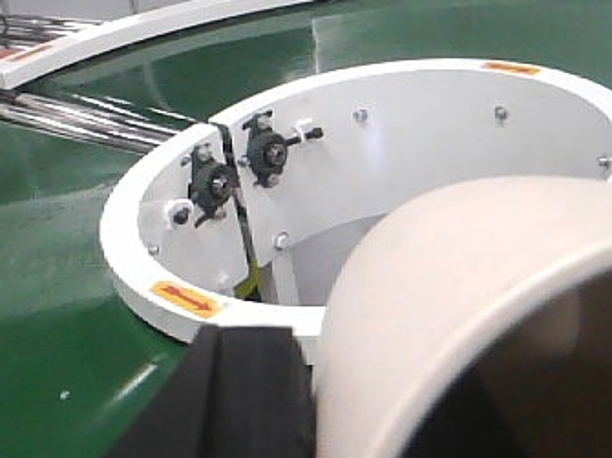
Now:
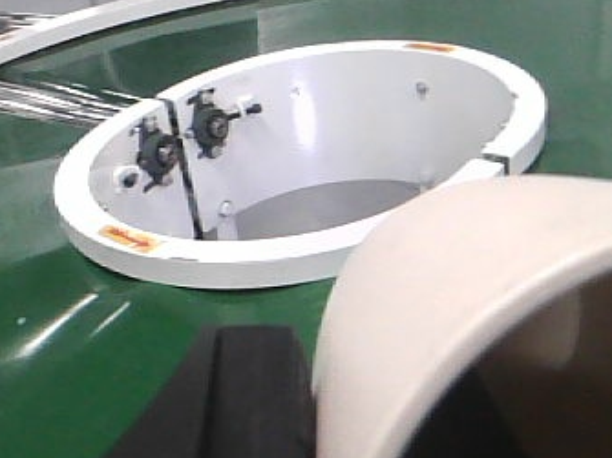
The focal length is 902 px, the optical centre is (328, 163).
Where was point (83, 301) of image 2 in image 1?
[139, 375]
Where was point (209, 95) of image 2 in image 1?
[266, 119]
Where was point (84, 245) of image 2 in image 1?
[134, 301]
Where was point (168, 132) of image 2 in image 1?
[223, 160]
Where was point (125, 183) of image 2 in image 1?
[175, 219]
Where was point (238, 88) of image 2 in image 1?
[297, 111]
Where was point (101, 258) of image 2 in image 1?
[153, 318]
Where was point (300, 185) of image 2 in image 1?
[362, 215]
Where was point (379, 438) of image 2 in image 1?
moved
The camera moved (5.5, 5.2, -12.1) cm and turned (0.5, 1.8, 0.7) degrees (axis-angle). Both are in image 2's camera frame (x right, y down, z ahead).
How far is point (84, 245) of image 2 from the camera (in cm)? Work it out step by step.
Same point in image 1: (134, 301)
Lens distortion: small
Without the rotation = (134, 301) rotated by (-0.5, -1.8, -0.7) degrees = (106, 313)
Disparity in y = 313 - 245 = 68 px
Pixels from centre = 313 - 163 = 150 px
Depth = (focal length * move down - pixels from centre * move ahead) / disparity = (902 * 5.2 - 150 * (-12.1)) / 68 = (4690.4 - (-1815)) / 68 = 6505.4 / 68 = 95.7 cm
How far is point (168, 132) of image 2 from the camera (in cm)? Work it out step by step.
Same point in image 1: (223, 160)
Lens distortion: small
Without the rotation = (223, 160) rotated by (-0.5, -1.8, -0.7) degrees = (194, 169)
Disparity in y = 169 - 132 = 37 px
Pixels from centre = 169 - 163 = 6 px
Depth = (focal length * move down - pixels from centre * move ahead) / disparity = (902 * 5.2 - 6 * (-12.1)) / 37 = (4690.4 - (-72.6)) / 37 = 4763 / 37 = 128.7 cm
